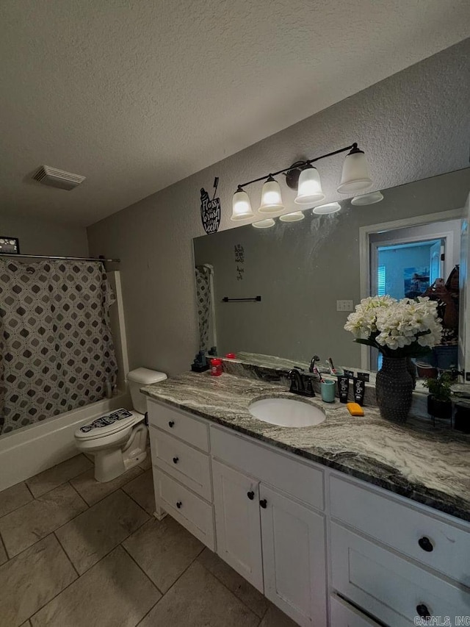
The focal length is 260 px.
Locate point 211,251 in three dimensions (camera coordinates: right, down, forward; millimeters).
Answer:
(-162, -432, 1789)

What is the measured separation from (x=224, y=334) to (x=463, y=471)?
134cm

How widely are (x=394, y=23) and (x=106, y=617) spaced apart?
254cm

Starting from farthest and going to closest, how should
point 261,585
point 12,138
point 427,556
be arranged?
point 12,138, point 261,585, point 427,556

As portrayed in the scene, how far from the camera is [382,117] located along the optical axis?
1084mm

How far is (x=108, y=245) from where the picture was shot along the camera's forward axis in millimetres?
2727

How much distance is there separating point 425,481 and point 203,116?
5.45 feet

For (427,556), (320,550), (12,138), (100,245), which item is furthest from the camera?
(100,245)

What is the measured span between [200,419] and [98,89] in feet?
4.91

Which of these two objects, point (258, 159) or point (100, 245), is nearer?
point (258, 159)

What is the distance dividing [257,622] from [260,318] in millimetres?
1377

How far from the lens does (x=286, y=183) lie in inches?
54.6

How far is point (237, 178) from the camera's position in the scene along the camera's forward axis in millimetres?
1594

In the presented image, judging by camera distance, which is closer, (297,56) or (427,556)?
(427,556)

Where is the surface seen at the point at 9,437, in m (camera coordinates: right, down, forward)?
(-1.72, 0.95, 1.95)

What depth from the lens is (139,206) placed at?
2.30m

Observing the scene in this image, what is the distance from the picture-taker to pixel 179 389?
1.48 meters

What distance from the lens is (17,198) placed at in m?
2.04

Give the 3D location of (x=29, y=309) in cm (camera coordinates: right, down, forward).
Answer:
(-179, -3, 223)

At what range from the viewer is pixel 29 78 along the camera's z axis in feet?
3.22

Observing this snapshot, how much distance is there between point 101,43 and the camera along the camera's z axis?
2.86 ft

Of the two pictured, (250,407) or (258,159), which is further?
(258,159)

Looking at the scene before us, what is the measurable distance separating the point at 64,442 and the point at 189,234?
2.07m
